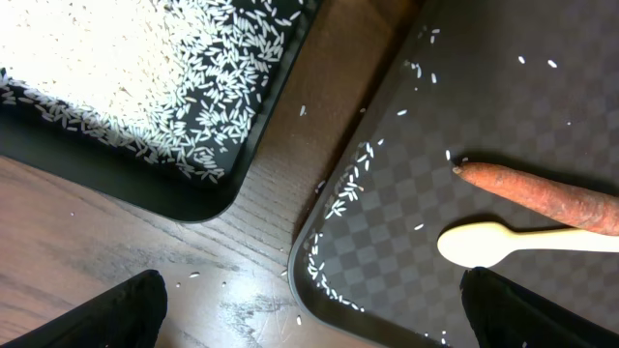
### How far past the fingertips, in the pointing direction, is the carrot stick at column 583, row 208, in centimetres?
10.8 cm

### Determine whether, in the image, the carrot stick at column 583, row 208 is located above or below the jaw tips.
above

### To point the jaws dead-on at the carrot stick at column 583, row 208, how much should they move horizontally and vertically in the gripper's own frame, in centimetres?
right 18.3 cm, then down 4.0 cm

